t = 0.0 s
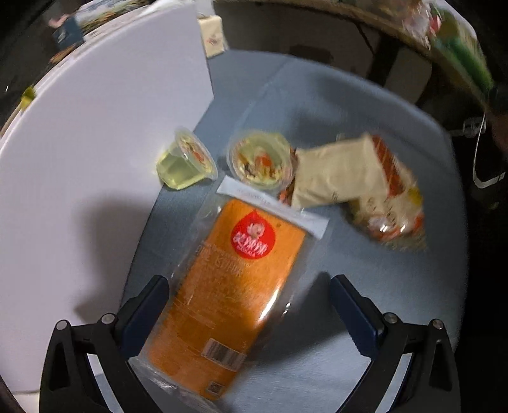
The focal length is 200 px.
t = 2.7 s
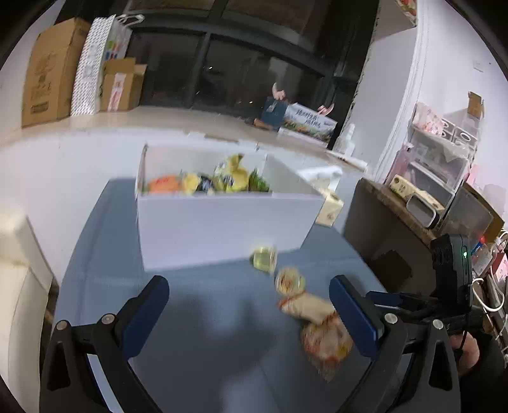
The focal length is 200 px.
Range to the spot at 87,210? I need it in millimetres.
approx. 410 millimeters
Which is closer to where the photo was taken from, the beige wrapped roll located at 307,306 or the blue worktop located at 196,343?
the blue worktop
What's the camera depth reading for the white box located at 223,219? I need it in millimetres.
approx. 240 millimeters
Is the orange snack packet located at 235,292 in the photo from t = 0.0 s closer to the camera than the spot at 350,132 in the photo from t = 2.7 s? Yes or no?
yes
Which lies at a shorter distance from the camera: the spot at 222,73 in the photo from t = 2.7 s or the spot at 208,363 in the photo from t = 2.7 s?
the spot at 208,363 in the photo from t = 2.7 s
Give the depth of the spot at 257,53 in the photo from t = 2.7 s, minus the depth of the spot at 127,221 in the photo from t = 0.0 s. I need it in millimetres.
613 millimeters
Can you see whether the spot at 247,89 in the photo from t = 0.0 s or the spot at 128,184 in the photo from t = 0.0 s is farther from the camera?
the spot at 247,89 in the photo from t = 0.0 s
